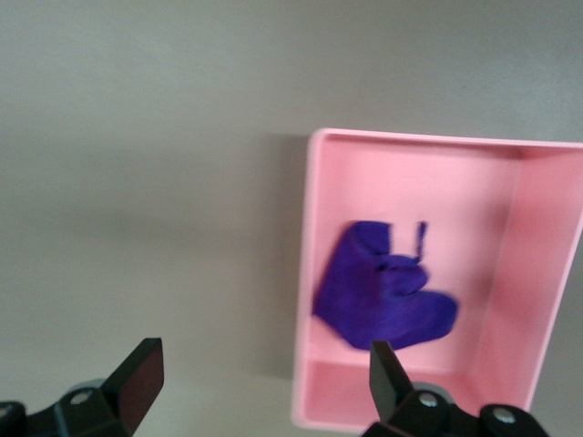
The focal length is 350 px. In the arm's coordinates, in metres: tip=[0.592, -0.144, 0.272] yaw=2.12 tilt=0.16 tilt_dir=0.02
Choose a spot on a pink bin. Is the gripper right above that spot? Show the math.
Pink bin: pixel (310, 272)
Where the gripper would land: (301, 212)
Error right in the image ≈ 0.013 m
Error up in the image ≈ -0.042 m
Image right, in the arm's axes = (cos(yaw), sin(yaw)) = (cos(2.12), sin(2.12)) = (-0.522, 0.853)
Image up, in the arm's axes = (-sin(yaw), cos(yaw)) = (-0.853, -0.522)
Move = error right × image right + error up × image up = 0.013 × (-0.522, 0.853) + (-0.042) × (-0.853, -0.522) = (0.029, 0.033) m
Goal = tip + move = (0.592, -0.144) + (0.029, 0.033) = (0.621, -0.111) m
Length of the move = √(0.029² + 0.033²) = 0.044 m
Lined up (within 0.02 m)? 0.044 ≥ 0.02, so no
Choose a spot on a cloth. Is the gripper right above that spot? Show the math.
Cloth: pixel (383, 291)
Where the gripper would land: (301, 212)
Error right in the image ≈ 0.093 m
Error up in the image ≈ -0.077 m
Image right, in the arm's axes = (cos(yaw), sin(yaw)) = (cos(2.12), sin(2.12)) = (-0.522, 0.853)
Image up, in the arm's axes = (-sin(yaw), cos(yaw)) = (-0.853, -0.522)
Move = error right × image right + error up × image up = 0.093 × (-0.522, 0.853) + (-0.077) × (-0.853, -0.522) = (0.017, 0.120) m
Goal = tip + move = (0.592, -0.144) + (0.017, 0.120) = (0.609, -0.024) m
Length of the move = √(0.017² + 0.120²) = 0.121 m
Lined up (within 0.02 m)? 0.121 ≥ 0.02, so no
